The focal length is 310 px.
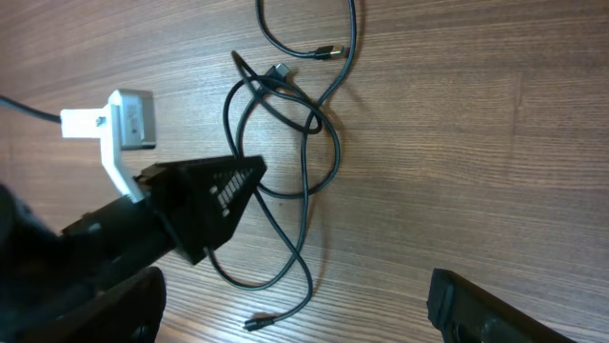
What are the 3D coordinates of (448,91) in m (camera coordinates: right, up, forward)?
(0.142, 0.076, 0.295)

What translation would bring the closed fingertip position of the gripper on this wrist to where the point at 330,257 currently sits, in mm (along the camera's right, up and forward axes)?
(34, -64, 257)

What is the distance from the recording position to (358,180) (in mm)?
335

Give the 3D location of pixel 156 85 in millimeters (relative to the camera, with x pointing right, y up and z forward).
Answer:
(-211, 125, 447)

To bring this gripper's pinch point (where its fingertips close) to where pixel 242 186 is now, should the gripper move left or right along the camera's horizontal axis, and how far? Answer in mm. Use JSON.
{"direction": "left", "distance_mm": 49}

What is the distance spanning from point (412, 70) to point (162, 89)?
0.340 metres

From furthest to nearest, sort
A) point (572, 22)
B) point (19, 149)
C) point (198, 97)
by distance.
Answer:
1. point (19, 149)
2. point (198, 97)
3. point (572, 22)

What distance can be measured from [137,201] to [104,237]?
1.23 inches

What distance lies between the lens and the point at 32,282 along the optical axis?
0.559 ft

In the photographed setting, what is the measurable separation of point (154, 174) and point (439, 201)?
25.8 cm

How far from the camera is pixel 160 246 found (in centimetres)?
22.5

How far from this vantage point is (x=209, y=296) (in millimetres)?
426

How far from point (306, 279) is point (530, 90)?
0.293 meters

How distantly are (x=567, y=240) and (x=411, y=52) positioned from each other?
21.9 cm

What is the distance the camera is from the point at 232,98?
395 millimetres

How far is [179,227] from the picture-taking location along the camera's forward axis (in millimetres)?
215

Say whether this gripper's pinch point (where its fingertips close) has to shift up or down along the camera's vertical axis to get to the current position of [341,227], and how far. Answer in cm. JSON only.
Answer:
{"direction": "down", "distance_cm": 2.8}

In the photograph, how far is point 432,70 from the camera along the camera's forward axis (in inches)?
11.82

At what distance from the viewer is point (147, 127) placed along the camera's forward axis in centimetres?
22.3

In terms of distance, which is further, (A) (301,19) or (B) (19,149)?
(B) (19,149)

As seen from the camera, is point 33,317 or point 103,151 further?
point 103,151

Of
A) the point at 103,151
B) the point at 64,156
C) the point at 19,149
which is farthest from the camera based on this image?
the point at 19,149

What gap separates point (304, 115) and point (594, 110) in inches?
10.28

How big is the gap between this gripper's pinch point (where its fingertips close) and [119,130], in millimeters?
180

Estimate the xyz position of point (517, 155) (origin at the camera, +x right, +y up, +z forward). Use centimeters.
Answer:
(19.4, 1.4, 27.5)

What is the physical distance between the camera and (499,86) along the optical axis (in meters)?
0.279

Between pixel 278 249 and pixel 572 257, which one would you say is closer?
pixel 572 257
